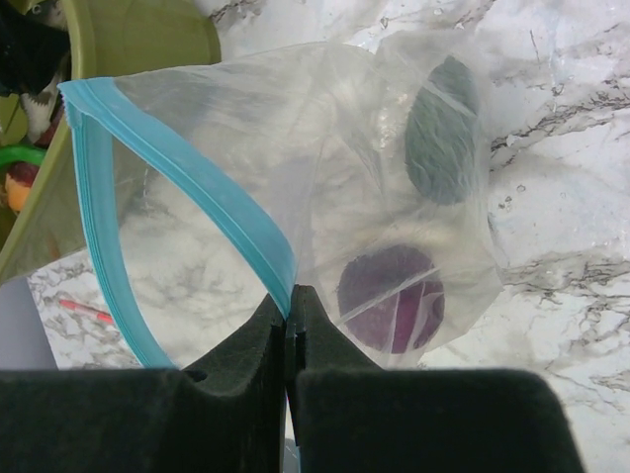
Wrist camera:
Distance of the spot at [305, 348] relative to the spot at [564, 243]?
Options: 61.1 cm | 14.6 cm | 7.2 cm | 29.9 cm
29.9 cm
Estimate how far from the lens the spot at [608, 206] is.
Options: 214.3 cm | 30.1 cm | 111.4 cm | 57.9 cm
30.1 cm
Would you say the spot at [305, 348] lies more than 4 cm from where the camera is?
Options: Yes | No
Yes
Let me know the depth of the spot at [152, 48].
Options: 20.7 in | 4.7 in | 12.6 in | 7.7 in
12.6 in
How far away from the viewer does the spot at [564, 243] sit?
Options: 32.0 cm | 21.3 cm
32.0 cm
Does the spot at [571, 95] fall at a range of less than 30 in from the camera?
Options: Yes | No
Yes
